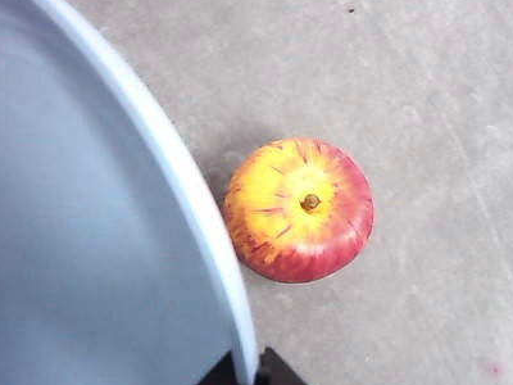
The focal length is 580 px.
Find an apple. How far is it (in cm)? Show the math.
Position in the image: (299, 211)
Endpoints: (276, 142), (321, 277)
Span in pixels = sqrt((321 - 276)**2 + (277 - 142)**2) = 142 px
True span ~ 7.2 cm
Depth = focal length * true span / span in pixels = 580 * 7.2 / 142 = 29.4 cm
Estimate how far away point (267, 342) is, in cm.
31.8
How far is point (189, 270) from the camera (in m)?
0.138
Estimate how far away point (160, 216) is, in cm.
13.7
